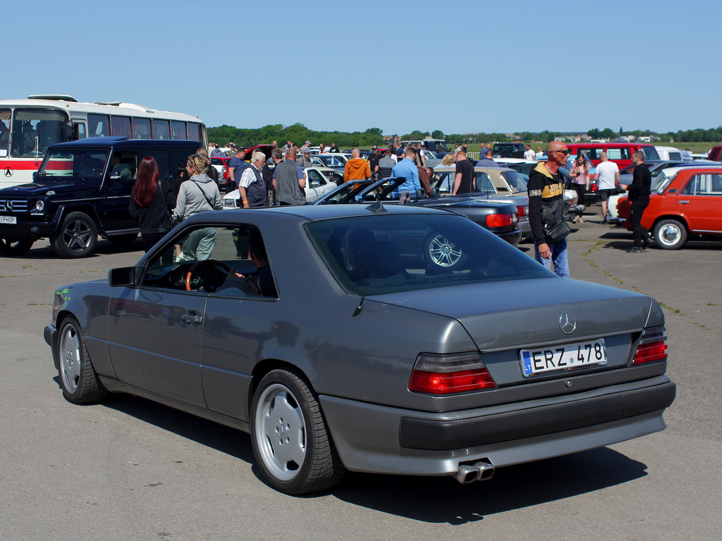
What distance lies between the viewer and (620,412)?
149 inches

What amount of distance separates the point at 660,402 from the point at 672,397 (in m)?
0.11

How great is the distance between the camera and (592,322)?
12.1 feet

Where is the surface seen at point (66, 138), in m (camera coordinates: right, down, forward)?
(-7.04, -3.15, 19.03)

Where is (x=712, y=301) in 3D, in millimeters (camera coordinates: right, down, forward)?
(4270, 382, 9700)

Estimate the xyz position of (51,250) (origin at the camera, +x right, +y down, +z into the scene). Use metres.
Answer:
(-6.33, -0.41, 16.28)

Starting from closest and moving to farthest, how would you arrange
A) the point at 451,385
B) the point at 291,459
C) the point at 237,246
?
the point at 451,385 → the point at 291,459 → the point at 237,246

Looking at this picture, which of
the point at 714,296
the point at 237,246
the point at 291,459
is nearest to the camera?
the point at 291,459

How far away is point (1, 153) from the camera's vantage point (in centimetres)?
1871

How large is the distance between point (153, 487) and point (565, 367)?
2222 millimetres

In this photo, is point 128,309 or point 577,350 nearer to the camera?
point 577,350

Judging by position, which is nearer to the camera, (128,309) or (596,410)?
(596,410)

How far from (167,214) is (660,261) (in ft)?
27.4

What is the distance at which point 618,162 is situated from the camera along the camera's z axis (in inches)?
1195

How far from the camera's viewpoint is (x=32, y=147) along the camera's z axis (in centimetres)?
1881

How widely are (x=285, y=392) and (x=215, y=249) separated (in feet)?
5.26

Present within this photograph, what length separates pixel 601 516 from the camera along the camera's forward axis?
3736mm

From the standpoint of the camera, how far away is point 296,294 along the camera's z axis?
4.04 metres

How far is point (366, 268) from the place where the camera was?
407 centimetres

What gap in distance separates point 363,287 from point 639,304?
1.36 m

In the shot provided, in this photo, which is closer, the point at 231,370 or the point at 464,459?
the point at 464,459

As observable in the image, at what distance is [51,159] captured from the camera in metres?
15.2

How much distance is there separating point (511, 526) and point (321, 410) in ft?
3.37
